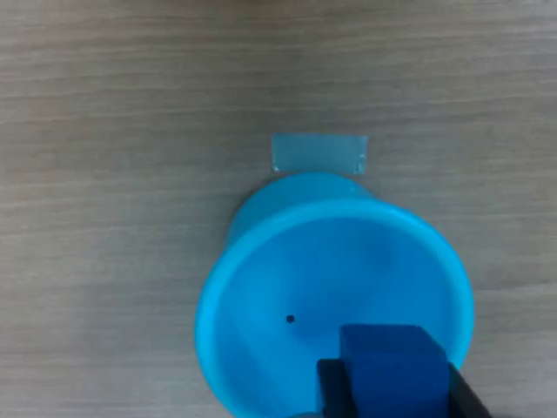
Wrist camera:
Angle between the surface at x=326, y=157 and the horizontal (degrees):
1 degree
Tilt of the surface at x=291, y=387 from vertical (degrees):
9 degrees
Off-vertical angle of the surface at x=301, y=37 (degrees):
90 degrees
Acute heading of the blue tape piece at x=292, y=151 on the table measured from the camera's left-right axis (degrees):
3 degrees
